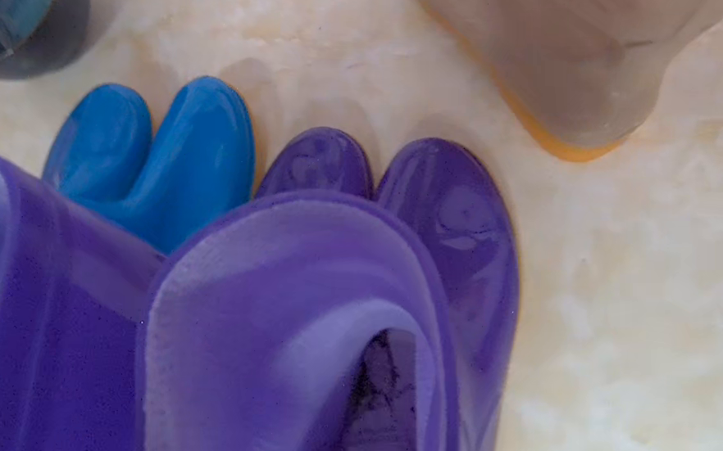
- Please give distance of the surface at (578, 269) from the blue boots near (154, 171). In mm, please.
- Close to 266 millimetres.
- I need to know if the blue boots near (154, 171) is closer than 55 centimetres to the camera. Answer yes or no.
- yes
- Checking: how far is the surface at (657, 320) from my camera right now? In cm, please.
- Its depth is about 33.4 centimetres.
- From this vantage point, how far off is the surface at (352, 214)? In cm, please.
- About 9.7 centimetres.
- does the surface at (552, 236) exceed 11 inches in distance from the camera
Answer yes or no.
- yes
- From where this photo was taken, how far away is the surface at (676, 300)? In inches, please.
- The surface at (676, 300) sits about 13.2 inches away.
